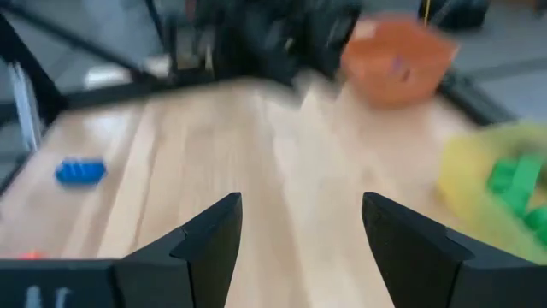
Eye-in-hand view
Question: From the camera's view, which of the two is not the rightmost: the green block located at 534,219 or the blue block located at 79,172?
(A) the blue block
(B) the green block
Answer: A

Question: Gust hitting the blue block located at 79,172 on its outward-facing side: would it move right or left in the photo?
(A) left
(B) right
Answer: B

Question: Rebuilding this photo as paper cutout layers, should the green block located at 534,219 be placed in front of the blue block located at 79,172?
(A) yes
(B) no
Answer: A

Question: If depth keying removed only the more distant of the blue block located at 79,172 and the green block located at 534,219, would the green block located at 534,219 stay in the picture?
(A) yes
(B) no
Answer: A

